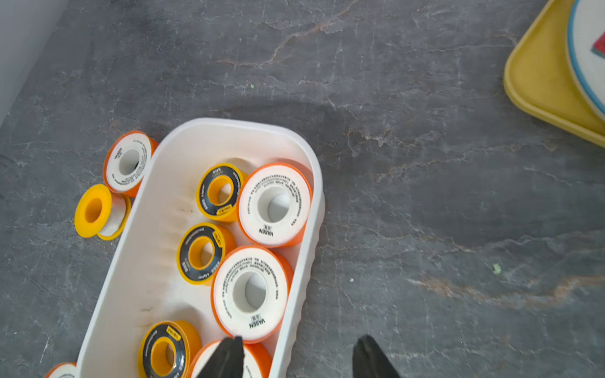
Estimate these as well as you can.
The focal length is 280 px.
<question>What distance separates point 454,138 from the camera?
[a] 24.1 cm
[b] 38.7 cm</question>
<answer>a</answer>
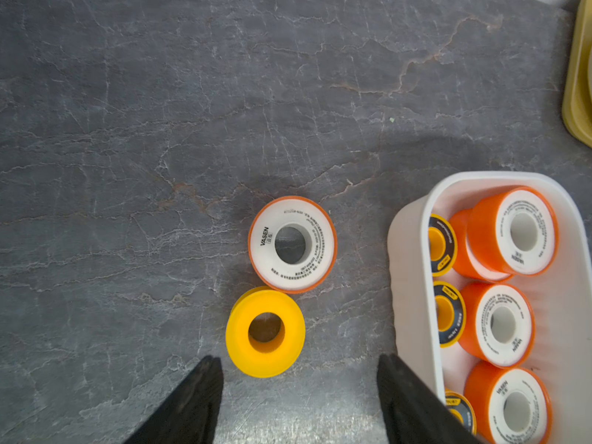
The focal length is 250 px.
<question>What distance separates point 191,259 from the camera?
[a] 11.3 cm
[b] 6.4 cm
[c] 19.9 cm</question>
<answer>c</answer>
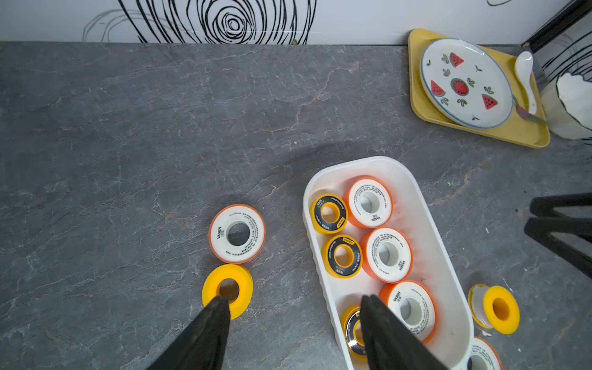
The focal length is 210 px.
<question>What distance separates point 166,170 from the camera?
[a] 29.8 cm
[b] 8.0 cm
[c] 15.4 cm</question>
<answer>a</answer>
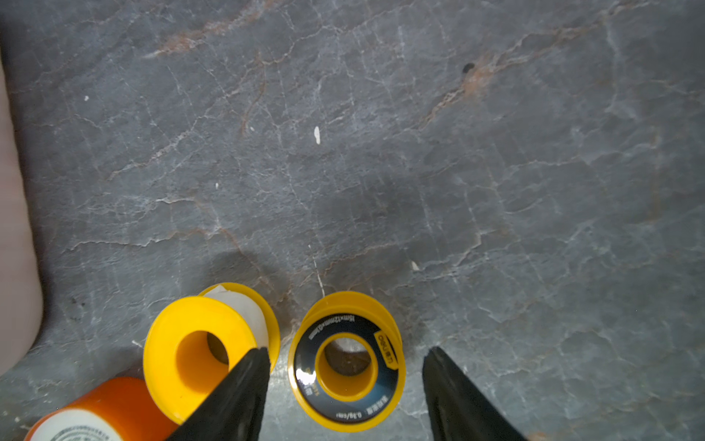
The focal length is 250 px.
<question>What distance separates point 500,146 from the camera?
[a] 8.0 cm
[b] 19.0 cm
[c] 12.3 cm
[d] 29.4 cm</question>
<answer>c</answer>
